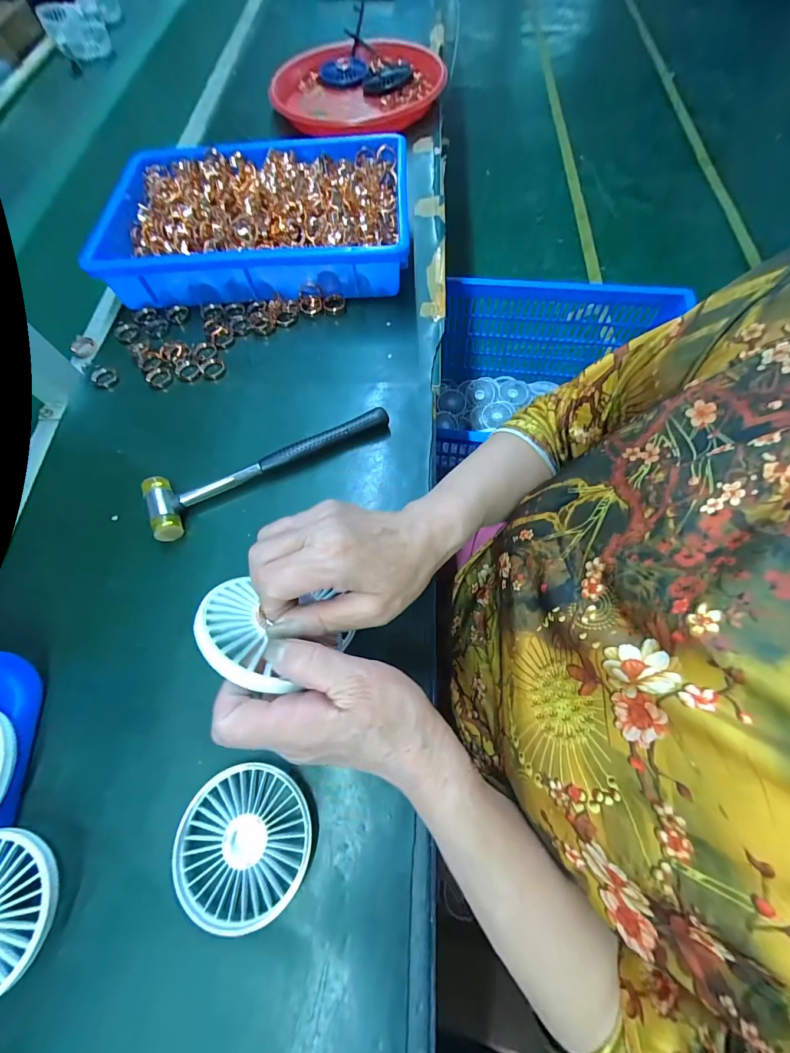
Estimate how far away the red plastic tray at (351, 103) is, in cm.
63.3
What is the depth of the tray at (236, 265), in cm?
48.2
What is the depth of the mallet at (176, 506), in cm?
37.4
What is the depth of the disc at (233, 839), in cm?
26.4
